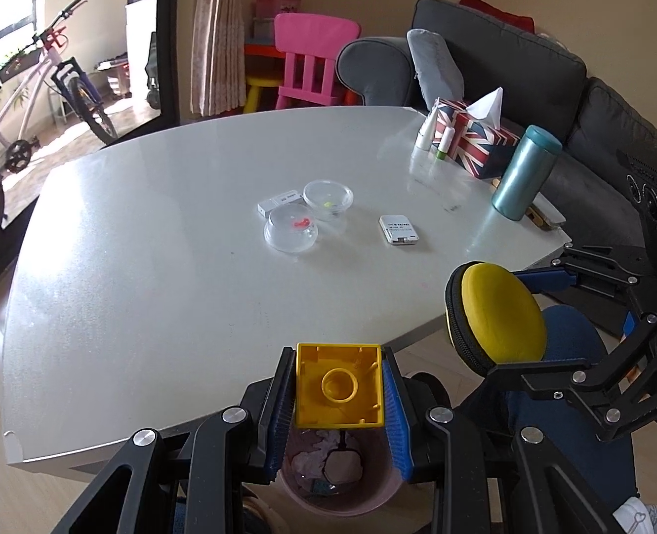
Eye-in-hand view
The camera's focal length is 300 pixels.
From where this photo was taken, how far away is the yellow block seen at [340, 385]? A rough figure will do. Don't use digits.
Ten centimetres.

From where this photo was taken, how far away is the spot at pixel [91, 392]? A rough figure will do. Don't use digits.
Nineteen centimetres.

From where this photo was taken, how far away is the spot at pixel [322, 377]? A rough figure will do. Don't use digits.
Ten centimetres.

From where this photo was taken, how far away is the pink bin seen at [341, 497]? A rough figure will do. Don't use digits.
Forty-seven centimetres.

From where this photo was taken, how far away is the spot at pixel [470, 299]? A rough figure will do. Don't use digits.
Fifteen centimetres.

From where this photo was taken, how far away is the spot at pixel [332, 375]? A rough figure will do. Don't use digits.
Ten centimetres.

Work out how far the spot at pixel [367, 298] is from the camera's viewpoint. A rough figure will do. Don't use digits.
Thirty centimetres.

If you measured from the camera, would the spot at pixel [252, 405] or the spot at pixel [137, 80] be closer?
The spot at pixel [252, 405].

